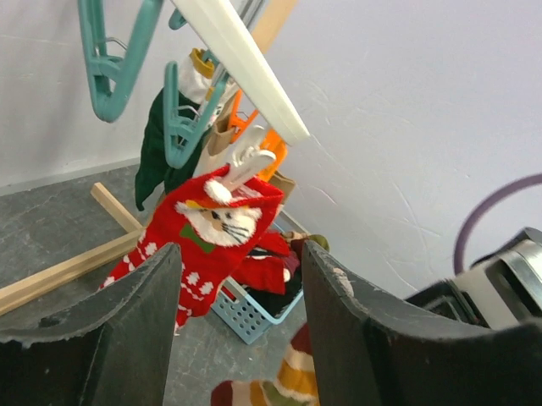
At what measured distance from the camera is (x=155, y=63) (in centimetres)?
65.4

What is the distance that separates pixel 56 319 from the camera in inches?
2.92

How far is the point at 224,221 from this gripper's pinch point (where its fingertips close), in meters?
0.123

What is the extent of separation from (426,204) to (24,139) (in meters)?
0.700

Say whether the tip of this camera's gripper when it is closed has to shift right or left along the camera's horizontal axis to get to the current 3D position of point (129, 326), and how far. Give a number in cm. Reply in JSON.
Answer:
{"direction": "left", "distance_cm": 1.9}

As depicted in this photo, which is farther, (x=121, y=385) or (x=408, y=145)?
(x=408, y=145)

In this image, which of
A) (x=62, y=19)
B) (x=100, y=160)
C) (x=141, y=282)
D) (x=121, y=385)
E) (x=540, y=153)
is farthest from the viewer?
(x=100, y=160)

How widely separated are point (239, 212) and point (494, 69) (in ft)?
1.869

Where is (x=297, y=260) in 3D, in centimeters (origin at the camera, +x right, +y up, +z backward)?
(5.0, -11.1, -70.6)

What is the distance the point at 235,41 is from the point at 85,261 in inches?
16.69

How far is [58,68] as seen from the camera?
49.1 cm

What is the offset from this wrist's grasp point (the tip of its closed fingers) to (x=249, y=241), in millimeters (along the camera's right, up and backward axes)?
(-5, -11, -135)

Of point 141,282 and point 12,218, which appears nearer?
point 141,282

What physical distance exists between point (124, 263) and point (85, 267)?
210 mm

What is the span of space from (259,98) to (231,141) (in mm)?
199

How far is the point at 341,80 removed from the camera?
72.0 cm

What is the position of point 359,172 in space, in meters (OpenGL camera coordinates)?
(0.177, 0.061, -0.752)

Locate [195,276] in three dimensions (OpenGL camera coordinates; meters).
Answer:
(-0.064, -0.061, -0.302)

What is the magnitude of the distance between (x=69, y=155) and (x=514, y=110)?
75.9cm

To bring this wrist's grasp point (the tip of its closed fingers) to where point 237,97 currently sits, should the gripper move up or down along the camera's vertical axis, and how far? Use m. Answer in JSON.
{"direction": "up", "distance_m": 0.130}

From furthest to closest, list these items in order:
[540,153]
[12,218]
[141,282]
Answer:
[540,153] > [12,218] > [141,282]

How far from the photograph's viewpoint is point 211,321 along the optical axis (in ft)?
1.894

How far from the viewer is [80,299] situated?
47.3 cm

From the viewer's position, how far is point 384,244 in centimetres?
76.8

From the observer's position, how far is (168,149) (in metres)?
0.202

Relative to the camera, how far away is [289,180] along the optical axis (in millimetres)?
378
